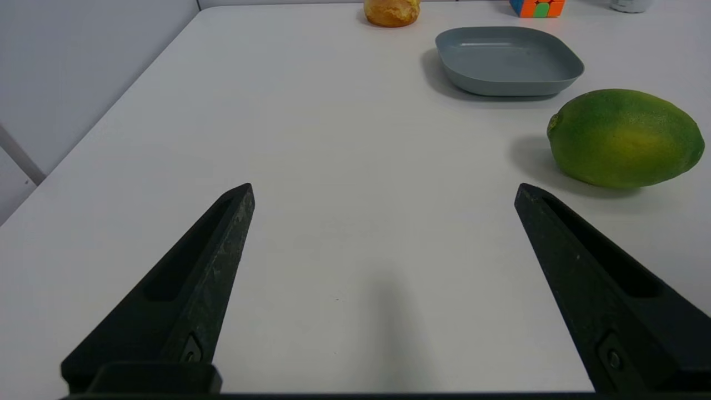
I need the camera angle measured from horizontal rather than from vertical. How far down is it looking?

45°

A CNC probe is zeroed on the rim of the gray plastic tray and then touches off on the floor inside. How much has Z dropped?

2.1 centimetres

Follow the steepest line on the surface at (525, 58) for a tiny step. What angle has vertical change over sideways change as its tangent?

6°

